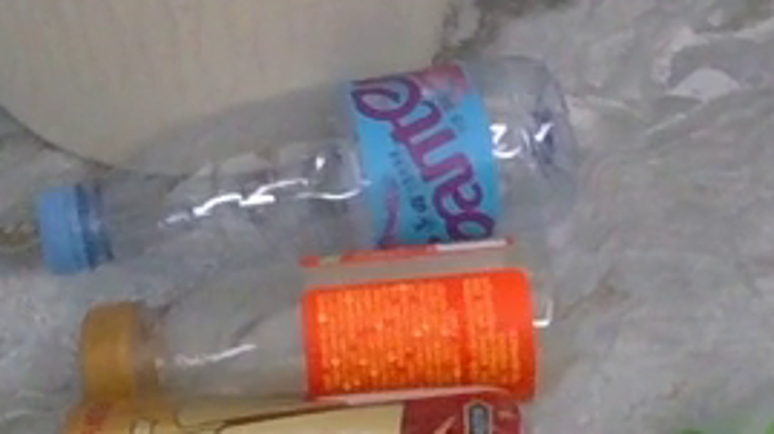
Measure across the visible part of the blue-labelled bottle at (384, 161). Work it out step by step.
Actual size ~ 19.5 cm
Edge pixels: (38, 208), (572, 137)
Size in pixels = sqrt((572 - 38)**2 + (208 - 137)**2) = 539 px
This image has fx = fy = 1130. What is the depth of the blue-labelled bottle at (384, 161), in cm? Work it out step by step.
Distance from the camera = focal length * actual size / size in pixels = 1130 * 19.5 / 539 = 40.9 cm
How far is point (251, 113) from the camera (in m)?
0.430
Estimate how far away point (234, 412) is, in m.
0.335
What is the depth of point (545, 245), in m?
0.467
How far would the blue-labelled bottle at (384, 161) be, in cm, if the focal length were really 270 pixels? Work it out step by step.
Distance from the camera = focal length * actual size / size in pixels = 270 * 19.5 / 539 = 9.8 cm
